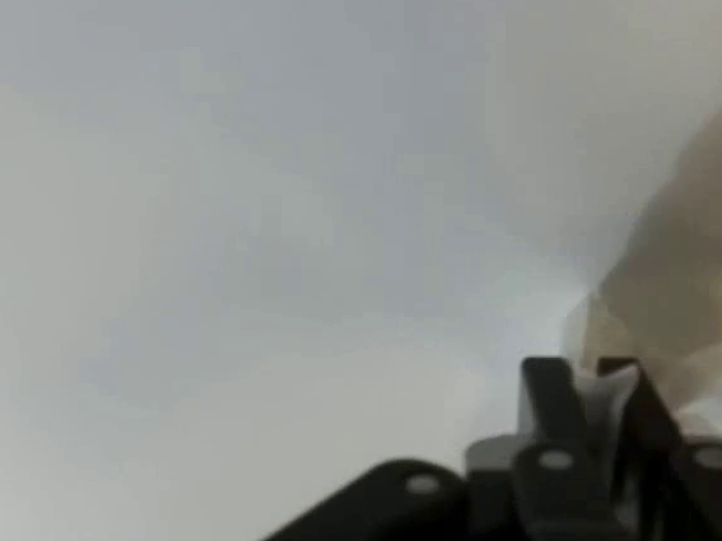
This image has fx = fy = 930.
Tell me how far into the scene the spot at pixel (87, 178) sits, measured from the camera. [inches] 7 in.
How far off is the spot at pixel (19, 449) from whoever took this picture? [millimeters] 190 mm.
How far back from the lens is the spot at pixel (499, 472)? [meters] 0.14 m.
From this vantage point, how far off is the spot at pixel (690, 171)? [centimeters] 18 cm.
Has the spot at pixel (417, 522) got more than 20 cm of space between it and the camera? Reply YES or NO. NO.
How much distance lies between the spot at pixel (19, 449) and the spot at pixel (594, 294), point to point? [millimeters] 120 mm.
